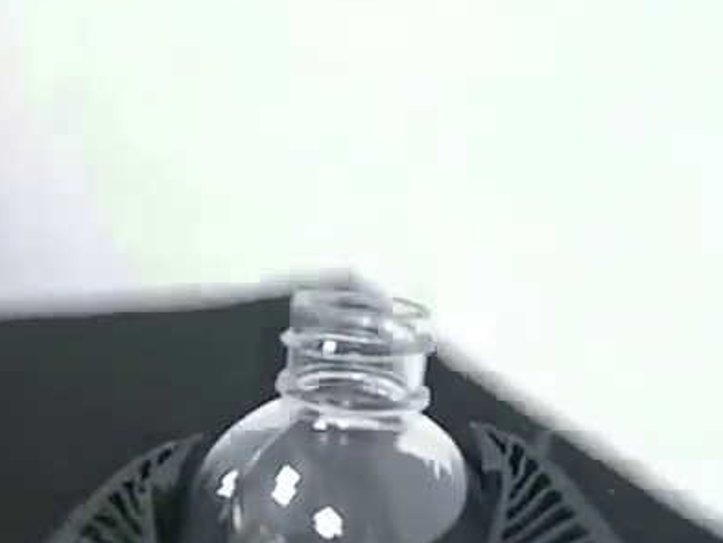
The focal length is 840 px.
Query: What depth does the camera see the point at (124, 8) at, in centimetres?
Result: Roughly 61.7 cm.
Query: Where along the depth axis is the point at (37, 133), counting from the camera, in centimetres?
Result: I'd say 74.6 cm.
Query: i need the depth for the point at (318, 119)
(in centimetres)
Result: 50.8 cm or so.
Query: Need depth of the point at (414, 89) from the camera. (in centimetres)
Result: 45.2 cm from the camera.
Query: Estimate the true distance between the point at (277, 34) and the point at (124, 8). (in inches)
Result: About 6.4 in apart.
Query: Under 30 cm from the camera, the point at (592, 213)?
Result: no
